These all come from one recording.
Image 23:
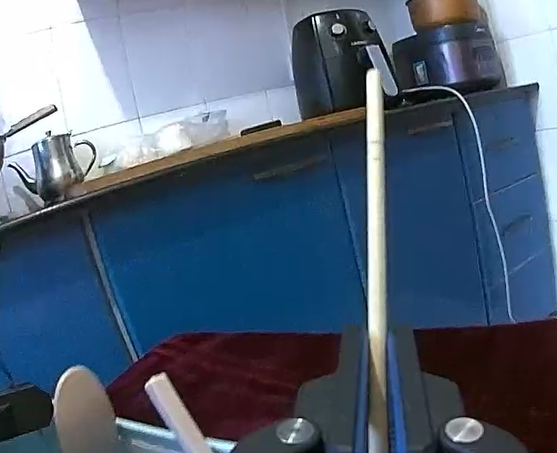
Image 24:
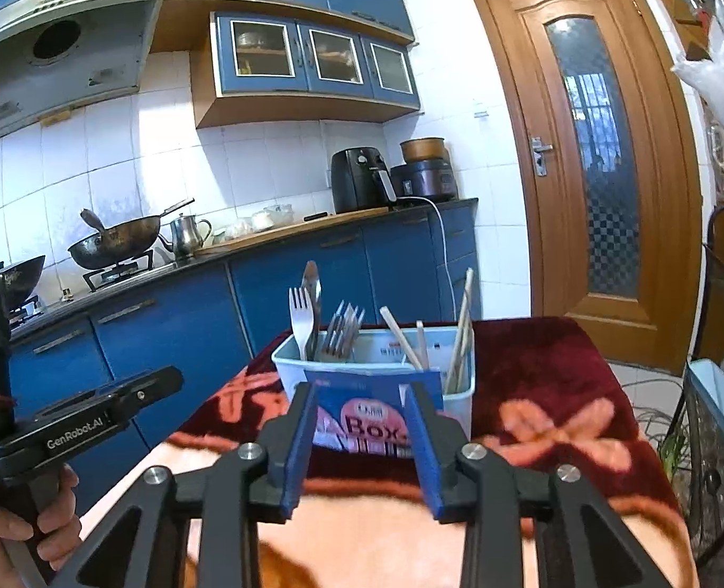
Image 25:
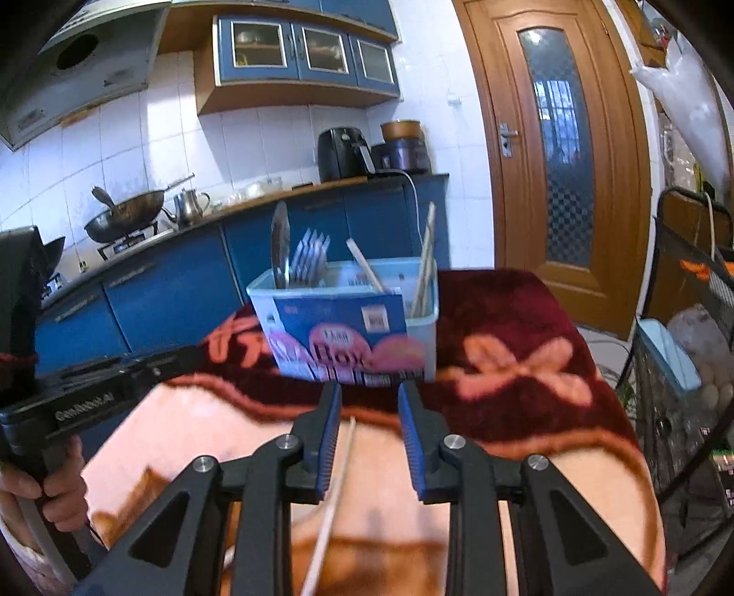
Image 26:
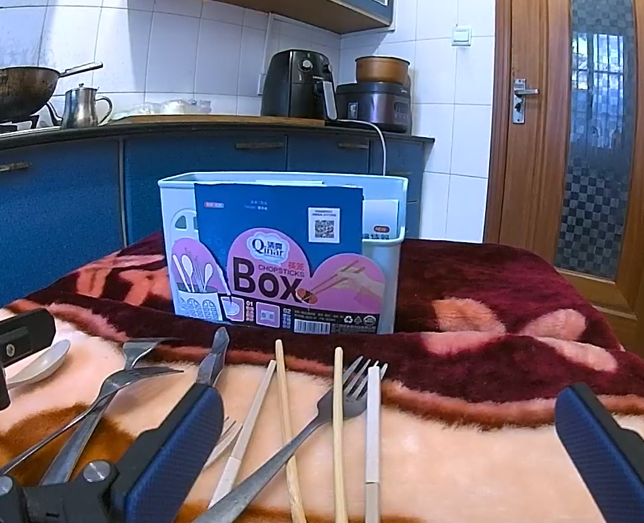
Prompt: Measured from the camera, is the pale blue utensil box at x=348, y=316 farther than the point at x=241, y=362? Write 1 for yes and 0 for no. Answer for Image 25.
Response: 0

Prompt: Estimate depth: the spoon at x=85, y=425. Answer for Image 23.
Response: 14.4 centimeters

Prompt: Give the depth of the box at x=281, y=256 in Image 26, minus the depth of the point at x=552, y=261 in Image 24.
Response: -105.3 centimeters

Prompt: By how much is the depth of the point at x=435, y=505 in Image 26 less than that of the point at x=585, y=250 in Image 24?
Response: 106.0 centimeters

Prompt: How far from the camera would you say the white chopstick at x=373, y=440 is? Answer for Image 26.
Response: 16.9 centimeters

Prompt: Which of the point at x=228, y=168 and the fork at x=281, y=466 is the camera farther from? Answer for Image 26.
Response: The point at x=228, y=168

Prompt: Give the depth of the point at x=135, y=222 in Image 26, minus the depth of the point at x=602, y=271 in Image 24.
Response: -36.3 centimeters

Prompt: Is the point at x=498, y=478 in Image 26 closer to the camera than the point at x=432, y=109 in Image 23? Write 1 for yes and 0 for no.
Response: 1

